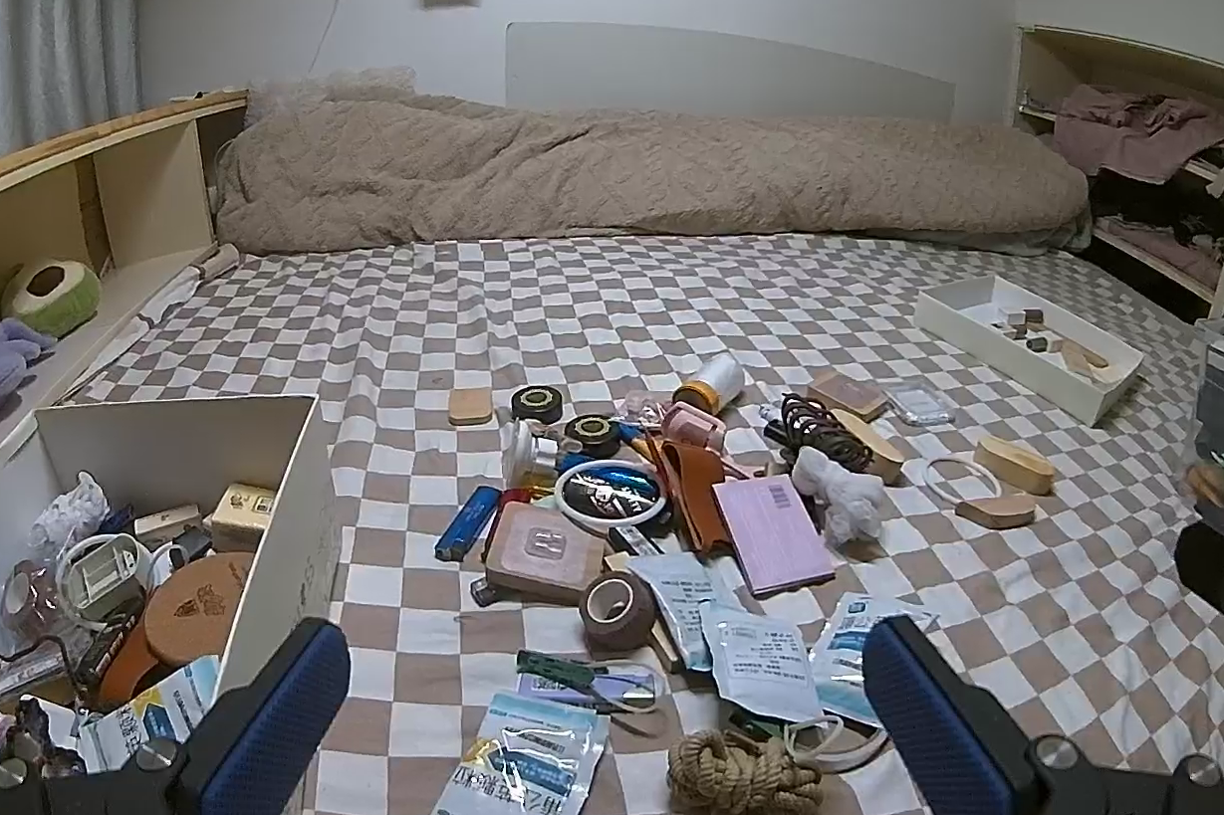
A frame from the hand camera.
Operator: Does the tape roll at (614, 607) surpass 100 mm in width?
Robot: No.
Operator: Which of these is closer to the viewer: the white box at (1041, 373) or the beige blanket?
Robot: The white box.
